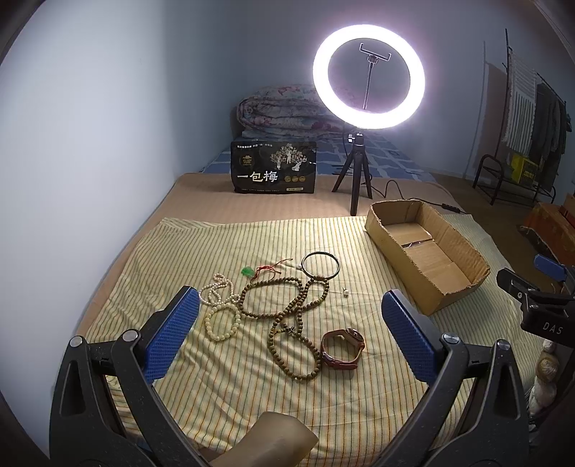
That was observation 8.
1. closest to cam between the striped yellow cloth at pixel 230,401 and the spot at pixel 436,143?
striped yellow cloth at pixel 230,401
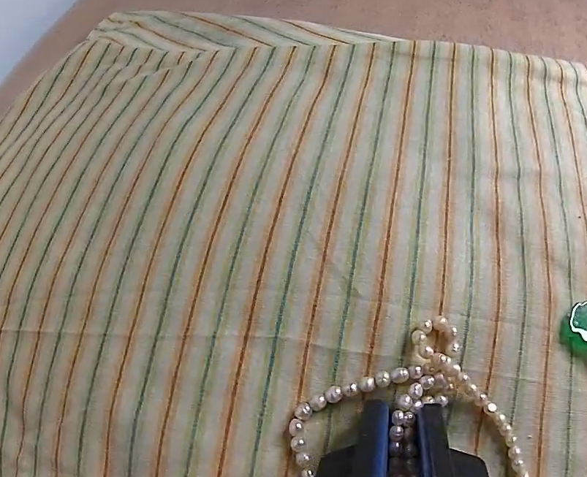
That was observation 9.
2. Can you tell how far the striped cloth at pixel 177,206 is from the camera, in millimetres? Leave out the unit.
155
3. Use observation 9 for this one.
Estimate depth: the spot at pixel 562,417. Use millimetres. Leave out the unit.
107
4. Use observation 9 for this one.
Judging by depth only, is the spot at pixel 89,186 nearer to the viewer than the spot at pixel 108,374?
No.
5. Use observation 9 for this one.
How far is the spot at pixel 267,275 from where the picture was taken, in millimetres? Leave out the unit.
139
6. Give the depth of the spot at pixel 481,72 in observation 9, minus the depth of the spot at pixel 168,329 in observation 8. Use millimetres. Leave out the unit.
110
